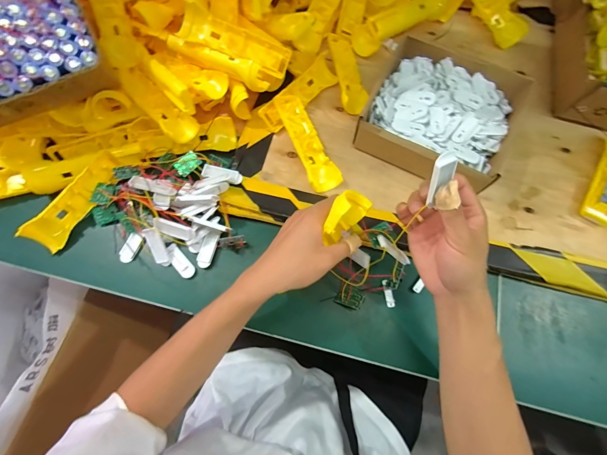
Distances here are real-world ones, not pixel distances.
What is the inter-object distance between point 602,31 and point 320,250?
0.643 meters

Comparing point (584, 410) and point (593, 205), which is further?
point (593, 205)

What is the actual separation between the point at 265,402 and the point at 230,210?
326 millimetres

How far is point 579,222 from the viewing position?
440mm

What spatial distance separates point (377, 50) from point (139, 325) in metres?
0.782

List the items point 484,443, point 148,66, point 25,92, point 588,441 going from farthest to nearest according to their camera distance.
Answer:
point 588,441
point 148,66
point 25,92
point 484,443

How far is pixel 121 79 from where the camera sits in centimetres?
44.0

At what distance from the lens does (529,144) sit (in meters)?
0.485

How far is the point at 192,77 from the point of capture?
47.4cm

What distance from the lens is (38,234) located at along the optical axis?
41.0 centimetres

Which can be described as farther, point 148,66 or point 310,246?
point 148,66

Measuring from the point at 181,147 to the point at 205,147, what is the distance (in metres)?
0.044

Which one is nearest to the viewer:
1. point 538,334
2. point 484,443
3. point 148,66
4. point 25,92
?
point 484,443

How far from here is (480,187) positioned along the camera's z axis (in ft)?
1.349

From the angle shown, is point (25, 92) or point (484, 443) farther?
point (25, 92)

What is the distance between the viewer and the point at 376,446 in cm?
49.5

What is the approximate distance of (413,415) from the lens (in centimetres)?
55.4

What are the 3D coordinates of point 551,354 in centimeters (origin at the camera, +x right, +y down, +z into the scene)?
(32.7, 16.8, 39.2)

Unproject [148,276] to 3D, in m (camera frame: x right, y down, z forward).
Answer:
(-0.217, 0.069, 0.417)

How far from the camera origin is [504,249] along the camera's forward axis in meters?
0.426

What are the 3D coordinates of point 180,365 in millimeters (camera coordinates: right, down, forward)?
(-133, 148, 321)

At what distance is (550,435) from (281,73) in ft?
4.454

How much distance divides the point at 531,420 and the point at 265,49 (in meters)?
1.387
